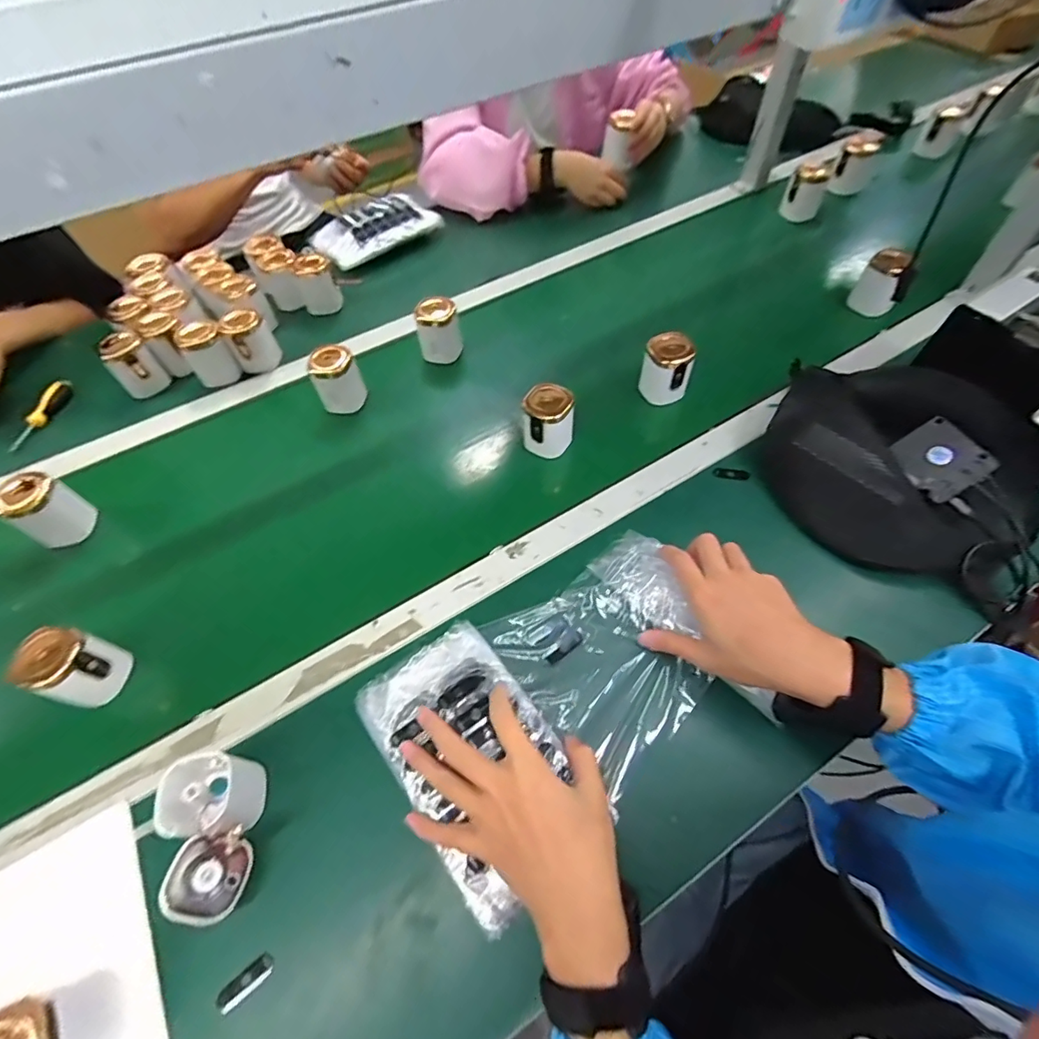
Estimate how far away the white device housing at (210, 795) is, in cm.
41.2
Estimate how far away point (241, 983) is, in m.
0.370
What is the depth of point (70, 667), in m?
0.444
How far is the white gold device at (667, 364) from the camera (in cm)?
65.8
